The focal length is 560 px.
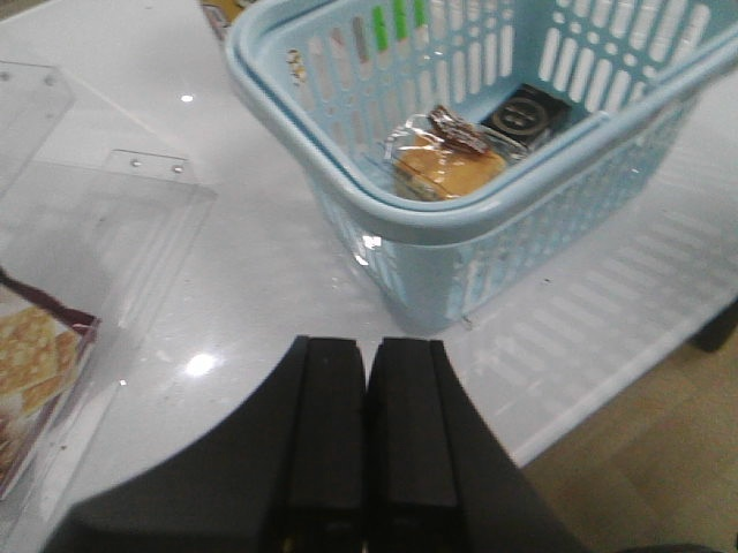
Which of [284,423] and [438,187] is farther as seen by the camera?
[438,187]

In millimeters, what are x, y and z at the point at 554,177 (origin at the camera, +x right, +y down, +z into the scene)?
(91, -36, 281)

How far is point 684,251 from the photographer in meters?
0.460

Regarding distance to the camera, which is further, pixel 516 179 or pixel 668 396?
pixel 668 396

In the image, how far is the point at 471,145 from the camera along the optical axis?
46.4 centimetres

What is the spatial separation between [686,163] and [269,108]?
0.387m

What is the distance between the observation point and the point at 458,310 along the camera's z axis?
0.415 metres

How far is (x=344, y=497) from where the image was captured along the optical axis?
72mm

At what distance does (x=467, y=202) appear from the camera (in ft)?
0.895

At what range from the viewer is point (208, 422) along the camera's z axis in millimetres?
416

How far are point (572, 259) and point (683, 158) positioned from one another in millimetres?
155

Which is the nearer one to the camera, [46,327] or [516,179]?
[516,179]

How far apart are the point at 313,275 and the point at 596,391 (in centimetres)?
23.6

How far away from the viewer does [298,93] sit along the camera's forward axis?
0.425 metres

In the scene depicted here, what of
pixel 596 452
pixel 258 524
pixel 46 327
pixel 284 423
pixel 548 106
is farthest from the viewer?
pixel 596 452

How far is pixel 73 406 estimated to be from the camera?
0.432 metres

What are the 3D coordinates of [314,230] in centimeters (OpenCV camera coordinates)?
(-5.0, -1.8, 50.7)

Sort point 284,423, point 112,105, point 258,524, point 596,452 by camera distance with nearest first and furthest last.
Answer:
point 258,524, point 284,423, point 112,105, point 596,452

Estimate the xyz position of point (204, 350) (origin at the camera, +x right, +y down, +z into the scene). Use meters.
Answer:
(-0.131, 0.079, 0.450)

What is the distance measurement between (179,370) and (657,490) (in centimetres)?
99.6

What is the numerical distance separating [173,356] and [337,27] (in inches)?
11.08

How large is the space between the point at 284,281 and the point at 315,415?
39.7 centimetres

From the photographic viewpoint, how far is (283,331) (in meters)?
0.454
